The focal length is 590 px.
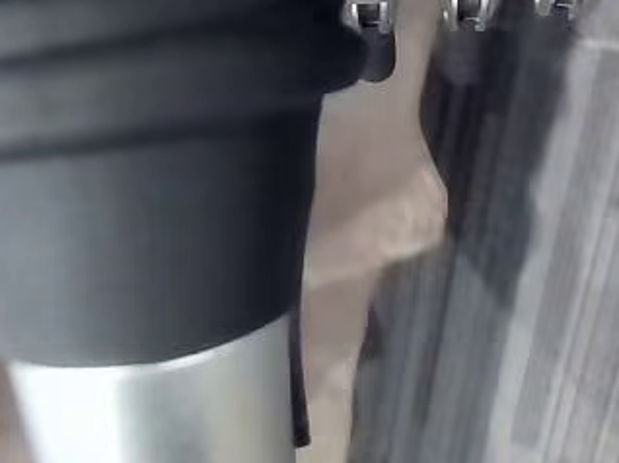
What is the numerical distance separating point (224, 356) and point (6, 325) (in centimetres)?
2.1

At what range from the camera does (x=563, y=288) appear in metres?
0.686

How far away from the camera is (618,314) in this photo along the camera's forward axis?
2.174 ft

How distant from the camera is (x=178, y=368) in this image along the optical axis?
0.062 meters

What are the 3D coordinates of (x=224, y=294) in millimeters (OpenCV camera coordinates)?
(-9, 6, 62)

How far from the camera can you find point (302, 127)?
6.4cm

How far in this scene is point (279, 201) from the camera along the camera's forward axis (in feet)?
0.211

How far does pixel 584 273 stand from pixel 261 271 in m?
0.689

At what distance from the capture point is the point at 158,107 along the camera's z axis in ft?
0.175

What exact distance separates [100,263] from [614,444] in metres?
0.811

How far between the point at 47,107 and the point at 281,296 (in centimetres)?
3.0

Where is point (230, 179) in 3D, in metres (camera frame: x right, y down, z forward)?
(-0.008, -0.005, 0.059)

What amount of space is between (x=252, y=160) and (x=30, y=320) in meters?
0.027

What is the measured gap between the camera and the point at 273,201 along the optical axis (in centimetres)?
6.4

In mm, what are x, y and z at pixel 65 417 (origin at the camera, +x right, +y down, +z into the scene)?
(-24, 19, 64)

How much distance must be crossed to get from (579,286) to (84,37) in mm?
717

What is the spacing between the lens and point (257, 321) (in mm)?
66

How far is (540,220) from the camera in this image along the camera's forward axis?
0.673 metres
